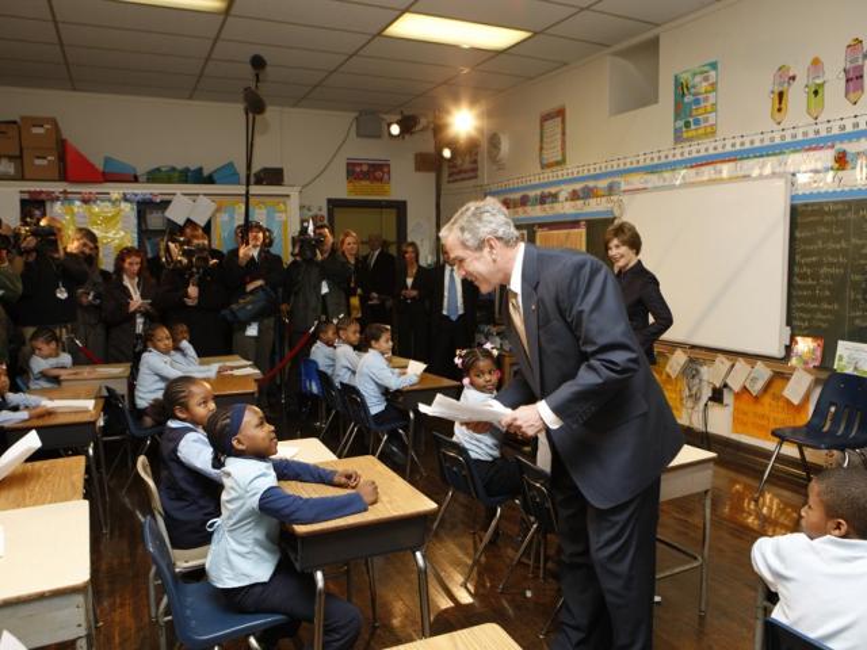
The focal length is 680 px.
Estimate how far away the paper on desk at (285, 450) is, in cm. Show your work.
Opposite edges: (276, 451), (299, 450)
Actual size ≈ 9.4 cm
Size in pixels = √((299 − 276)² + (451 − 450)²) = 23 px
Depth = focal length × actual size / size in pixels = 680 × 9.4 / 23 = 277.9 cm
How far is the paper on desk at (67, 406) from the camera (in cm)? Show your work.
Opposite edges: (40, 405), (94, 405)
Actual size ≈ 27.8 cm
Size in pixels = 94 − 40 = 54 px
Depth = focal length × actual size / size in pixels = 680 × 27.8 / 54 = 350.1 cm
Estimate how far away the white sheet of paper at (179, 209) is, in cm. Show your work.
Opposite edges: (186, 195), (173, 222)
Actual size ≈ 32.1 cm
Size in pixels = √((186 − 173)² + (222 − 195)²) = 30 px
Depth = focal length × actual size / size in pixels = 680 × 32.1 / 30 = 727.6 cm
